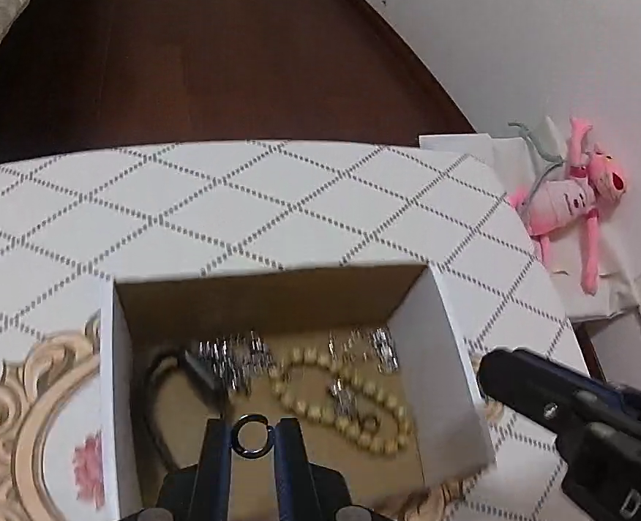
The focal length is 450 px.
Query: farther from camera: the diamond-patterned table near 173,198 or the white cardboard box near 325,372?
Result: The diamond-patterned table
Query: Estimate the camera's range to the spot at 15,419. No need to be exact.
Result: 21 cm
Query: From the camera's point of view, is the spot at 52,461 or the spot at 65,194 farther away?
Result: The spot at 65,194
Query: Work out how far the spot at 320,380 is from the camera's viewpoint. No need to be exact.
Result: 27 cm
Query: what depth is the spot at 525,463 at
No need to be exact.
Result: 27 cm
